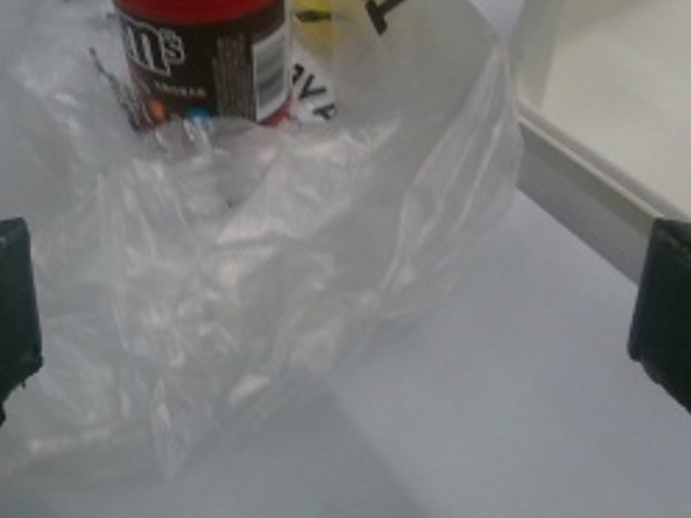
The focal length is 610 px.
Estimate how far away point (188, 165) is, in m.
0.196
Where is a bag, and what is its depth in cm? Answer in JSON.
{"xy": [179, 246], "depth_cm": 17.2}
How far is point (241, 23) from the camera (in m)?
0.200
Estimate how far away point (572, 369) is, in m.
0.176
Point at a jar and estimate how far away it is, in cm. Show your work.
Position in the image: (202, 6)
Endpoints: (119, 10), (289, 6)
Size in pixels = √((289 − 119)² + (10 − 6)²) = 170 px
True size ≈ 5.8 cm
Depth = focal length × true size ÷ size in pixels = 610 × 5.8 ÷ 170 = 20.8 cm
